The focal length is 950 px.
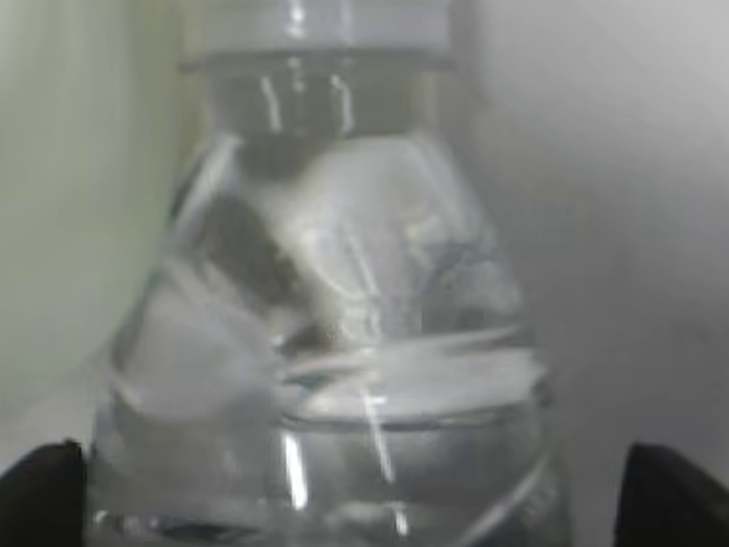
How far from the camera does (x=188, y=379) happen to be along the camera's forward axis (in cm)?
10.2

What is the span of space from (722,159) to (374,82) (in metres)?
0.05

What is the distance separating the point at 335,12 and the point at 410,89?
0.047 feet

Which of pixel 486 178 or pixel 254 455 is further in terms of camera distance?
pixel 486 178

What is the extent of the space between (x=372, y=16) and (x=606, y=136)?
40mm

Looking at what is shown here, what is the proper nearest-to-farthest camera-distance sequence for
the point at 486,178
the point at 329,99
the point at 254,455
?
the point at 254,455 < the point at 329,99 < the point at 486,178

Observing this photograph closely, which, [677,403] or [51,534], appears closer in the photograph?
[51,534]

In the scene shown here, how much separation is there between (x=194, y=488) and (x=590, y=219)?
7.4 centimetres

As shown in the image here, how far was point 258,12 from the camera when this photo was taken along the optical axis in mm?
123

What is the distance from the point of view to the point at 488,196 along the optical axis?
0.14 metres

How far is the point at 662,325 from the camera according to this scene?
0.14 metres

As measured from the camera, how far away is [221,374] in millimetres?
101

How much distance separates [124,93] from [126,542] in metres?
0.07

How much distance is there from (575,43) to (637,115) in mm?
14

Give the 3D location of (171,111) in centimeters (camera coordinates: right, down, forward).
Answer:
(-2.8, -2.3, 13.6)

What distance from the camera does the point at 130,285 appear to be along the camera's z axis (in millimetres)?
144

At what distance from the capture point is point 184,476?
0.10m

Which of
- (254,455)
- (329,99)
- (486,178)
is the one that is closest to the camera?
(254,455)

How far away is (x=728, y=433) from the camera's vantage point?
5.84 inches

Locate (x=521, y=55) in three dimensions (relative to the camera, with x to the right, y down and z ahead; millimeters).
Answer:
(23, -32, 138)

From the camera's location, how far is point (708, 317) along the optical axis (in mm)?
145

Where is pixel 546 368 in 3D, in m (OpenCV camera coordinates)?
(0.028, 0.014, 0.146)

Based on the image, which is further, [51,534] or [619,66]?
[619,66]
